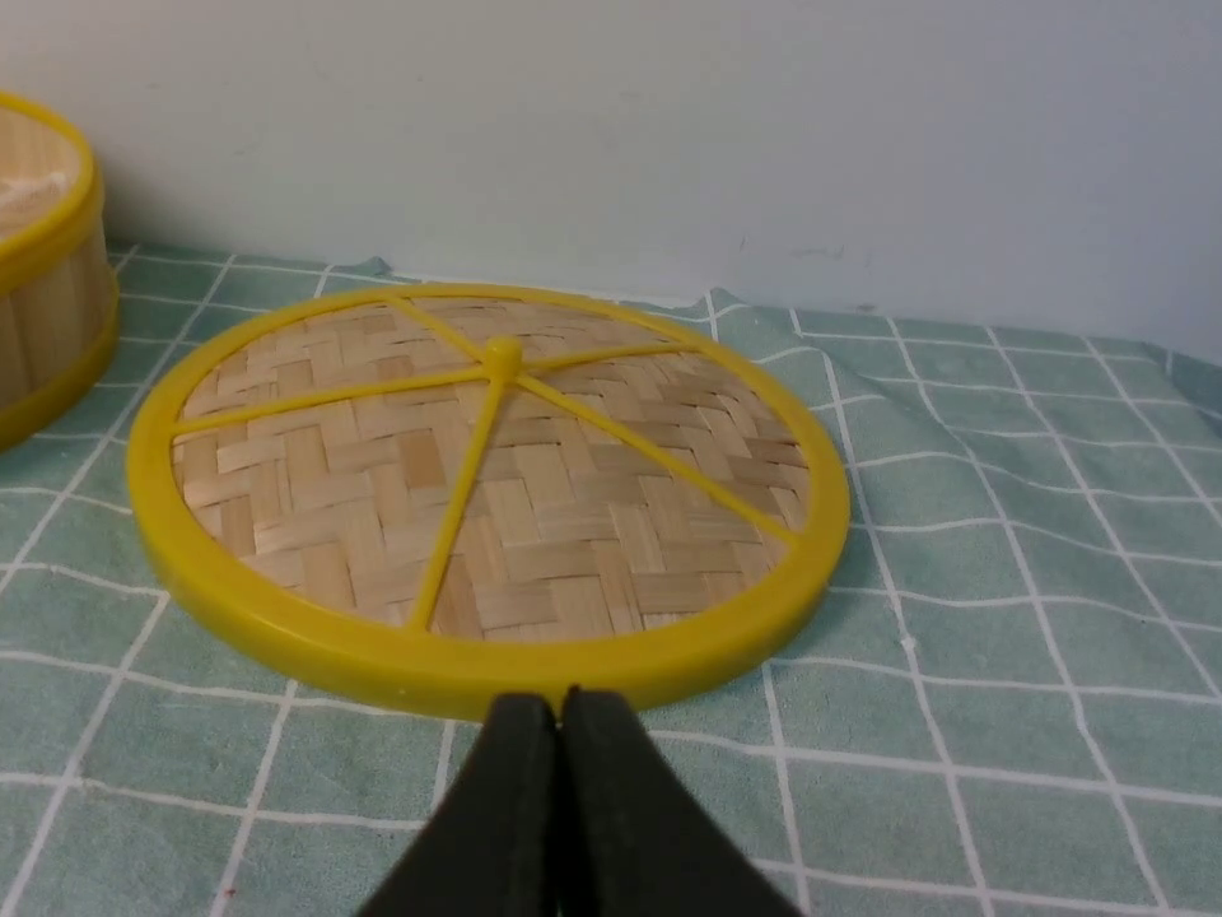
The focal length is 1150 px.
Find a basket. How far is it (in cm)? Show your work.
Pixel: (488, 494)
Opposite edges: (131, 503), (847, 503)
Size in the image = 847 - 131 = 716 px
True size ~ 24.1 cm
Depth = focal length * true size / size in the image = 1150 * 24.1 / 716 = 38.7 cm
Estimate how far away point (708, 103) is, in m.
0.52
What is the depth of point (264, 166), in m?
0.55
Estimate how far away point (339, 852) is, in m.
0.29
